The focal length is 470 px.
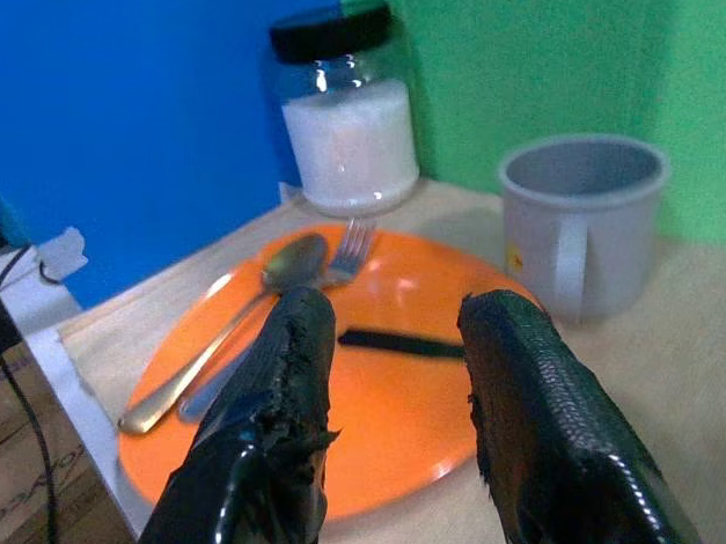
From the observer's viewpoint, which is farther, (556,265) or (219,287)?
(219,287)

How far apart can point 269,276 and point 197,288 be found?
0.08 meters

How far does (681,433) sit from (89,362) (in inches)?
14.25

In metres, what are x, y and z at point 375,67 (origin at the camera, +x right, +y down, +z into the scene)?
(0.010, -0.165, 0.377)

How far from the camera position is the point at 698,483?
0.677 ft

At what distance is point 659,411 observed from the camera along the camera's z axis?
0.776ft

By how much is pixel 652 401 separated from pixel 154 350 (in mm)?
306

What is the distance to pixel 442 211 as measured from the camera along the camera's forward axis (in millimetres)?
421

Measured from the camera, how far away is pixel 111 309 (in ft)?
1.25

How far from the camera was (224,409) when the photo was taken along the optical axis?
65mm

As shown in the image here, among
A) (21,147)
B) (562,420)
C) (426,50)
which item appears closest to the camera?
(562,420)

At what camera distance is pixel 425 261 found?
0.35 m

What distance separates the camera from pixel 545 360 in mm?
69

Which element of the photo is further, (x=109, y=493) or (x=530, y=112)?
(x=530, y=112)

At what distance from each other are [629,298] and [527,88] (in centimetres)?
16.9

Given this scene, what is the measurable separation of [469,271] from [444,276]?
18 mm

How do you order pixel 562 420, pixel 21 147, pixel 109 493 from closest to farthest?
pixel 562 420, pixel 109 493, pixel 21 147

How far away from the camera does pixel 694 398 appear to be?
239 mm

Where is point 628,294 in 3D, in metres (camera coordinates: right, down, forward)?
(0.158, 0.013, 0.279)

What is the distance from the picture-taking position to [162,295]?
0.38m

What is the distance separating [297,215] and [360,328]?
0.18 meters

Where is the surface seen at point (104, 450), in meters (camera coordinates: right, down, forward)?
(-0.144, 0.100, 0.263)

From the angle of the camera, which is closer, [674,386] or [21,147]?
[674,386]
